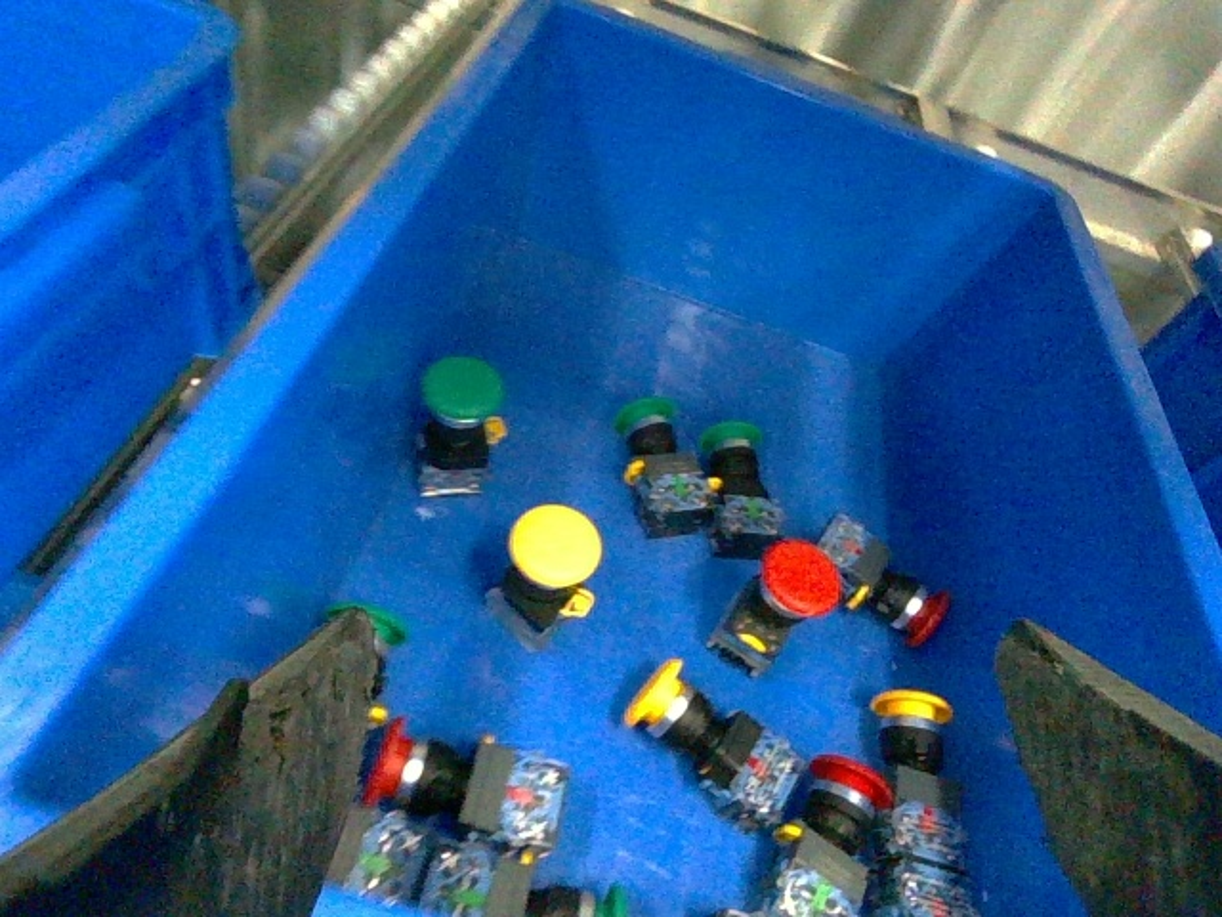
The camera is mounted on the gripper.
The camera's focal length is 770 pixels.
As far as I can tell, the red button at [800, 579] is 13.9 inches from the camera.
The upright yellow button at [556, 547] lies at roughly 12.7 inches from the camera.
A straight line from the red button at [800, 579] to the upright yellow button at [556, 547] would be 4.6 inches long.
The true width of the red button at [800, 579] is 1.6 inches.
